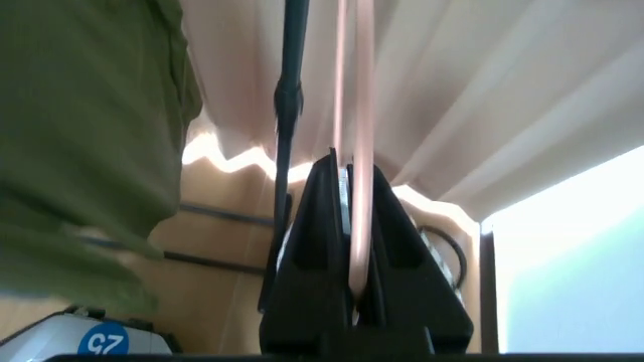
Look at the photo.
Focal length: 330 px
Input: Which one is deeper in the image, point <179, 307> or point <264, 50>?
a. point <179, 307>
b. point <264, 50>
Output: a
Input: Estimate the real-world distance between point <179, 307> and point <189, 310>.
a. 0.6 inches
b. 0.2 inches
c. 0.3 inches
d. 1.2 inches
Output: d
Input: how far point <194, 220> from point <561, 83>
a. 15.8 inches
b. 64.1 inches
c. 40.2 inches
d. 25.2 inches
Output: c
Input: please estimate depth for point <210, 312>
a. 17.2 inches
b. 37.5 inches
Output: b
